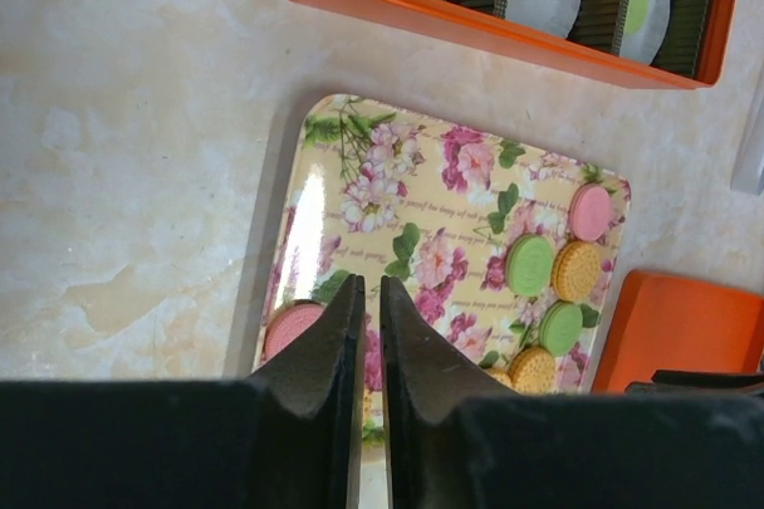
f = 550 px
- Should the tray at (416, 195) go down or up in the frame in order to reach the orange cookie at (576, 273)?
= down
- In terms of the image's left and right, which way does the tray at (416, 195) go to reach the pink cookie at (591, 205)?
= right
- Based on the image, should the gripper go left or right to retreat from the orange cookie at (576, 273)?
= left
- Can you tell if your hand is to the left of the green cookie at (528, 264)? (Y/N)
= Y
